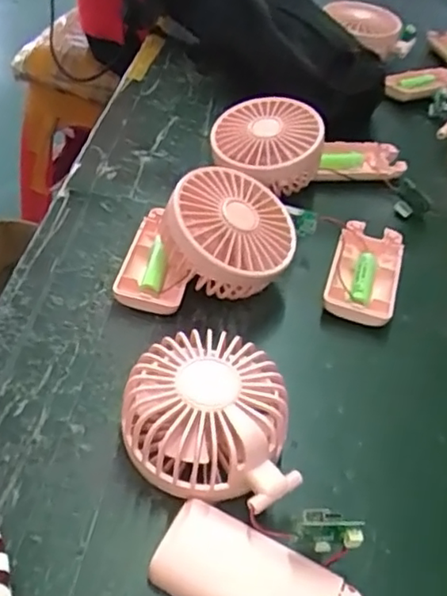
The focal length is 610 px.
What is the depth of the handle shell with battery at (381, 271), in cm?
43.9
